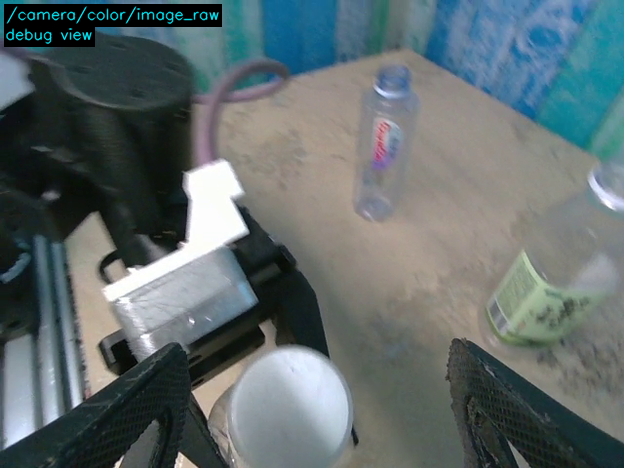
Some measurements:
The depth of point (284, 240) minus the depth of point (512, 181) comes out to -3 in.
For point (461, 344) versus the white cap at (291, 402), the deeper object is the white cap at (291, 402).
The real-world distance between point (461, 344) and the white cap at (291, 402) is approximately 2 in.
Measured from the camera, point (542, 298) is 11 in away.
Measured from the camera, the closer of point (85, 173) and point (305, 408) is point (305, 408).
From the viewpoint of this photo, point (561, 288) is 11 in away.
